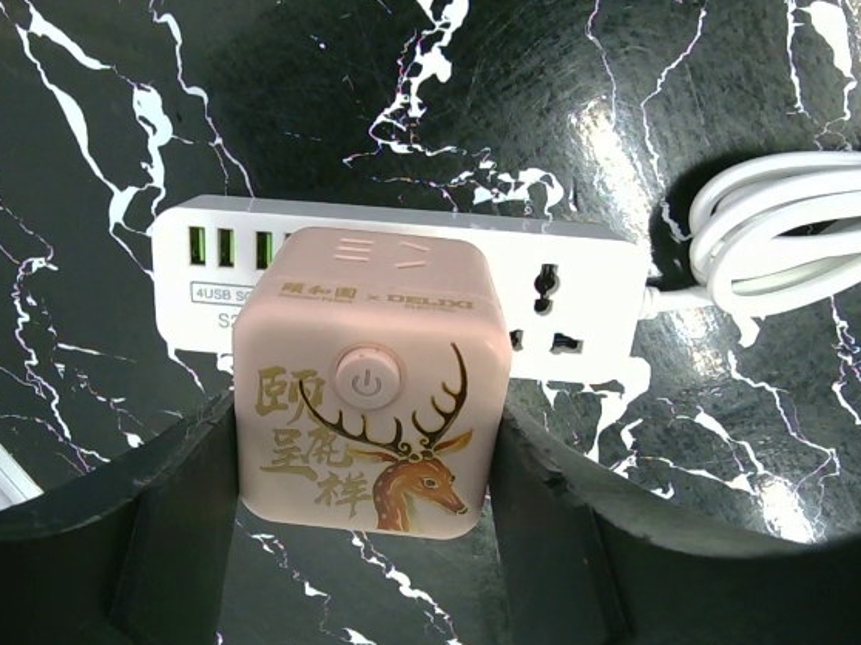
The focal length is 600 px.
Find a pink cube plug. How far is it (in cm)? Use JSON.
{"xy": [366, 346], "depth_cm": 11.9}
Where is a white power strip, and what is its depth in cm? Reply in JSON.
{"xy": [574, 292], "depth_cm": 19.1}
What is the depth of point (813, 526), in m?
0.25
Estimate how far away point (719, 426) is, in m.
0.24
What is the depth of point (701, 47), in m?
0.19
